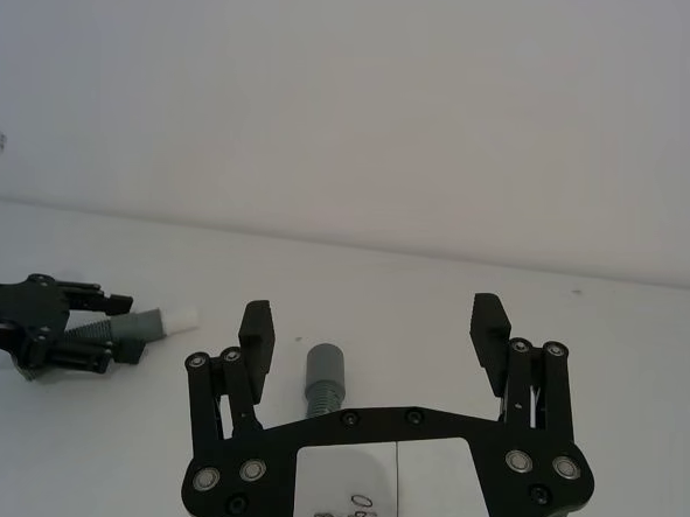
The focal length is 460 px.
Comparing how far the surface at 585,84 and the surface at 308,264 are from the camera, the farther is the surface at 308,264.
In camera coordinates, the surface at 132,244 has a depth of 19.0 inches.
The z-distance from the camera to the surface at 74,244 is 18.8 inches.
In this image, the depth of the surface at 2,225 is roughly 19.8 inches.
